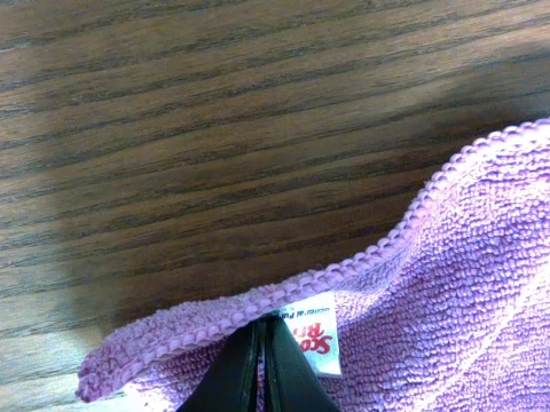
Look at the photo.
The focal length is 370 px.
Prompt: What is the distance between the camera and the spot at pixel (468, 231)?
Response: The photo places the spot at pixel (468, 231) at a depth of 9.2 cm.

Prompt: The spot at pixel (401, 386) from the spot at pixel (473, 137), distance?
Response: The direct distance between the spot at pixel (401, 386) and the spot at pixel (473, 137) works out to 6.4 cm.

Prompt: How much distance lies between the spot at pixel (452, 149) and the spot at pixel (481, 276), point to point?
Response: The real-world distance between the spot at pixel (452, 149) and the spot at pixel (481, 276) is approximately 3.2 cm.

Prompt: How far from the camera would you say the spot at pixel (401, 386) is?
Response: The range from the camera to the spot at pixel (401, 386) is 9.5 cm.

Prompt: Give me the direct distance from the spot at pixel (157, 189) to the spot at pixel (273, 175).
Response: The real-world distance between the spot at pixel (157, 189) and the spot at pixel (273, 175) is approximately 2.7 cm.

